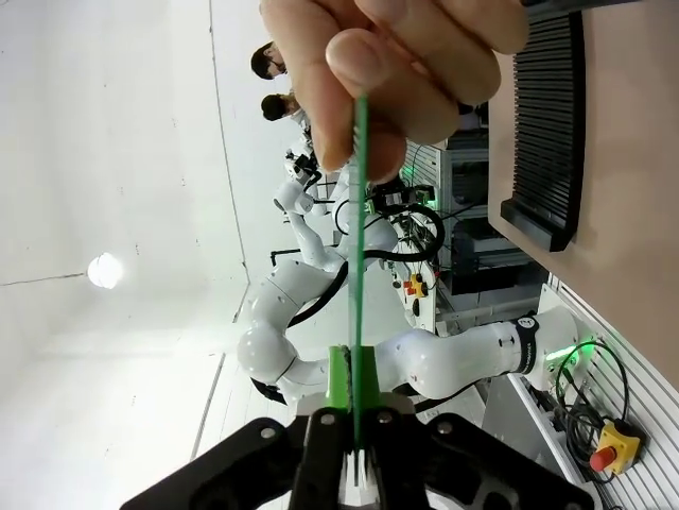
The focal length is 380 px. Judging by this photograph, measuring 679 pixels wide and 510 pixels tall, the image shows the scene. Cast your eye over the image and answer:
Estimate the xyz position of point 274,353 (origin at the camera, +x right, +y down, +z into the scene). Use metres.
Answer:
(-0.130, 0.176, 0.729)

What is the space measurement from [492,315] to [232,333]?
3.226m

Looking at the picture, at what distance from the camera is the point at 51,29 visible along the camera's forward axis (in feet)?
10.889

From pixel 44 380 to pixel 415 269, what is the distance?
4426 millimetres

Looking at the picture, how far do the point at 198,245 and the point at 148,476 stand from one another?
3.335 m

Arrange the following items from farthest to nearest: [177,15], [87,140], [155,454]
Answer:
[87,140] > [177,15] > [155,454]

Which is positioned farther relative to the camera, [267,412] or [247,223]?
[247,223]

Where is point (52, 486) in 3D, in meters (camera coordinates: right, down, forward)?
(-2.508, 1.933, 2.199)

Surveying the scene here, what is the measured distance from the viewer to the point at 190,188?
4784 mm

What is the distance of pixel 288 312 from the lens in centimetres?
80.4

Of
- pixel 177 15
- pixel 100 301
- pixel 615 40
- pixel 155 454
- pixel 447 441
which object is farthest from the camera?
pixel 100 301

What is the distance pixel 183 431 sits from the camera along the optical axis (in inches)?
119.37

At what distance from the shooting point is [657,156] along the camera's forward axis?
31.1cm

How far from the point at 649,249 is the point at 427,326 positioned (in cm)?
179.2

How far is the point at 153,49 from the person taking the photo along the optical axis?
3.862m

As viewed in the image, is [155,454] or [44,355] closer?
[155,454]

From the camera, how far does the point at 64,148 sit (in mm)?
4091

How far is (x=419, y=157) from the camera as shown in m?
2.012

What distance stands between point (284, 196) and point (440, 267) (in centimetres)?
85.6

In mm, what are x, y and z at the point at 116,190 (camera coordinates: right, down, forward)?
(-3081, -1002, 4550)

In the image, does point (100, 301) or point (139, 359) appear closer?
point (139, 359)

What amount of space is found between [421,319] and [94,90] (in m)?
4.828

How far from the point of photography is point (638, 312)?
0.374 meters
